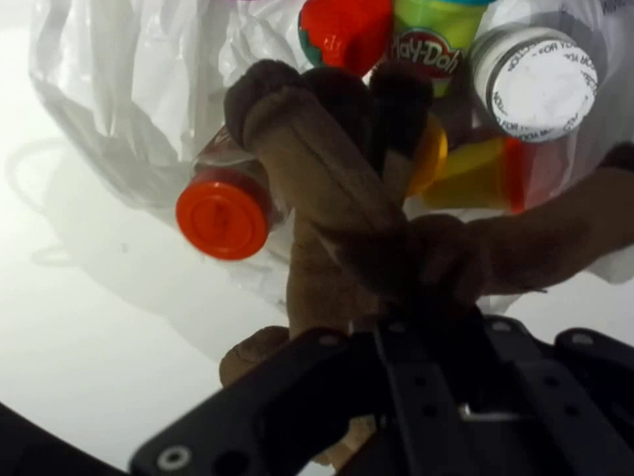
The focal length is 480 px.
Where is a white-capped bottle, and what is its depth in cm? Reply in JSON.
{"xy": [542, 86], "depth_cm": 20.3}
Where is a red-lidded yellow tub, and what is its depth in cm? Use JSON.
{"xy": [469, 177], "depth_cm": 26.3}
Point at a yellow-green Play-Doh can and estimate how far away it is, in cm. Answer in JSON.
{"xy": [436, 36], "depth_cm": 22.2}
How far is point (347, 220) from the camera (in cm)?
13.1
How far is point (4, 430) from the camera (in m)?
1.92
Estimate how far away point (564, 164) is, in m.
0.25
